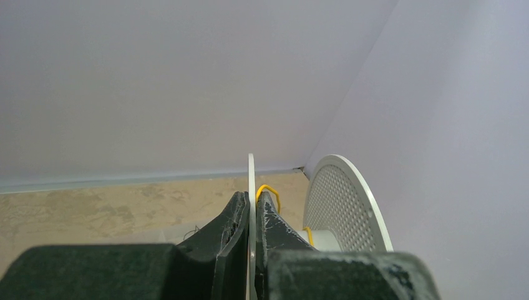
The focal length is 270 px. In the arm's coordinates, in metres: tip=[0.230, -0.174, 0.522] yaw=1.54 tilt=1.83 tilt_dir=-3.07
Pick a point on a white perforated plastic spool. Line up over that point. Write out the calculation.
White perforated plastic spool: at (342, 212)
Spot straight below the gripper: below the image
Error right in the image ≈ 0.060 m
Error up in the image ≈ 0.013 m
Image right, in the arm's axes = (cos(yaw), sin(yaw)) = (cos(1.54), sin(1.54)) = (0.031, 1.000)
Image up, in the arm's axes = (-sin(yaw), cos(yaw)) = (-1.000, 0.031)
Move = error right × image right + error up × image up = 0.060 × (0.031, 1.000) + 0.013 × (-1.000, 0.031) = (-0.011, 0.060) m
Target = tip + move = (0.230, -0.174) + (-0.011, 0.060) = (0.219, -0.114) m
Distance to move = √((-0.011)² + 0.060²) = 0.061 m
Already lined up (within 0.02 m)? 0.061 ≥ 0.02, so no
